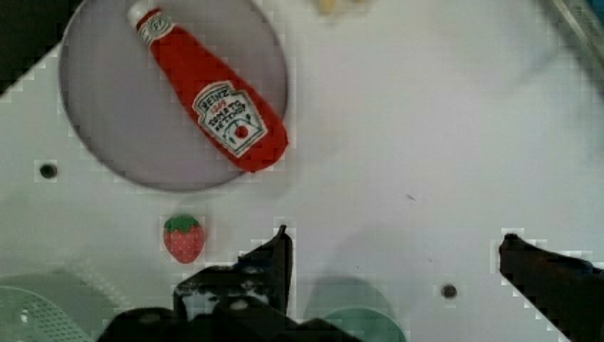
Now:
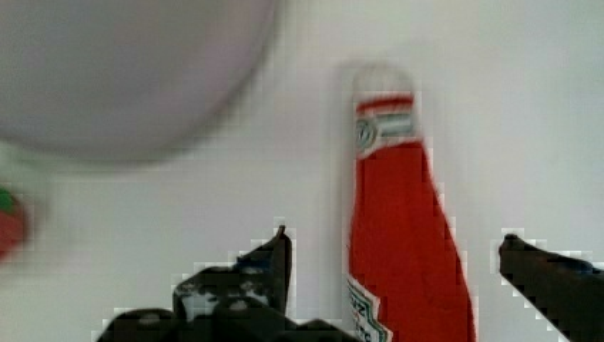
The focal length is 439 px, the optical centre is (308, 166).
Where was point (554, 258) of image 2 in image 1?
on the gripper
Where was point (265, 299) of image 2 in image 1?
on the gripper
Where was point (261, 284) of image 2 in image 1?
on the gripper
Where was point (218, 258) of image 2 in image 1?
hidden
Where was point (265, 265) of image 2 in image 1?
on the gripper
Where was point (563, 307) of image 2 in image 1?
on the gripper
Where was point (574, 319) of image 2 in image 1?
on the gripper
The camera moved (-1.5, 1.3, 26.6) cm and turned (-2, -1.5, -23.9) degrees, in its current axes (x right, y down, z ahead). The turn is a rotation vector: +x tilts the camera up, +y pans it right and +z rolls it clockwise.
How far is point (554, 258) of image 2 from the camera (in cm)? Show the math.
Match in image 1: it moves with the camera, so can't triangulate
Estimated depth ≈ 14.1 cm
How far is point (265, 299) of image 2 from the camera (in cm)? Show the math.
Match in image 1: it moves with the camera, so can't triangulate
Estimated depth ≈ 10.6 cm
